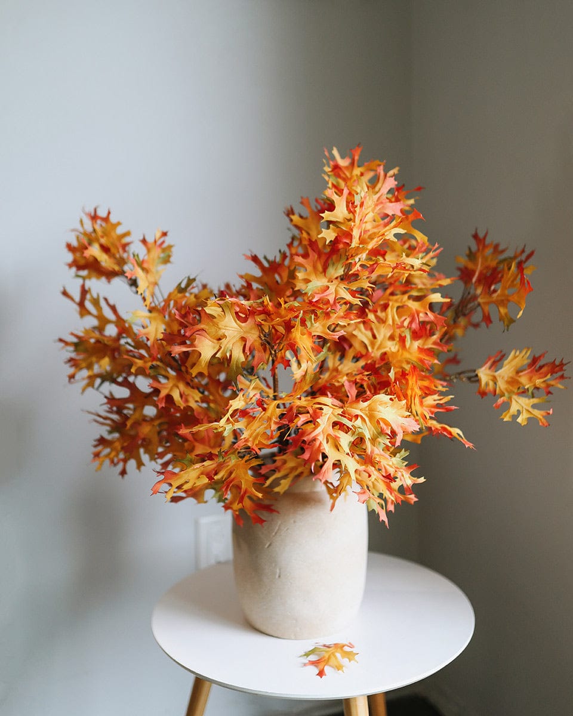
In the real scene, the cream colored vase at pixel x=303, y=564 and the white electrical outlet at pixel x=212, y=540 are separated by 0.42 meters, point to point.
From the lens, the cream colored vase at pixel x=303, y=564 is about 1.17 meters away.
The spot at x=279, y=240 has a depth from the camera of 1.58 meters.
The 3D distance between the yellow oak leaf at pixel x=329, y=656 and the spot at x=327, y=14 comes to 0.97 meters.
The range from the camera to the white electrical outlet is 1.57 meters.
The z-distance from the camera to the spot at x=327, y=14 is 1.57 meters.
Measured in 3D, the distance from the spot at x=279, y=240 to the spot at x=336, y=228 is 0.52 meters.
